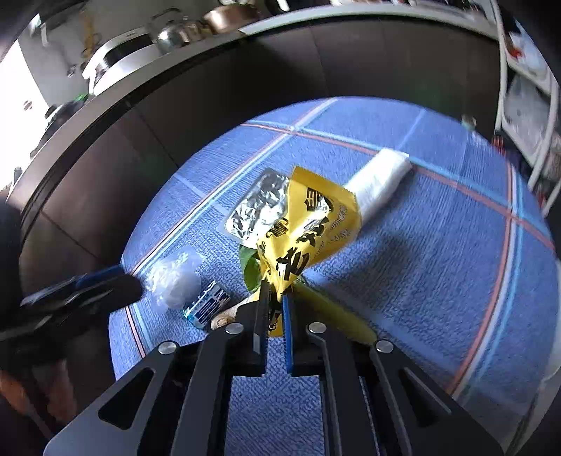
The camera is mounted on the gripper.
Query: Estimate how far from the lens point 343,237 is.
Result: About 12.1 centimeters
Query: Do you have the counter in sight? True or false?
Result: True
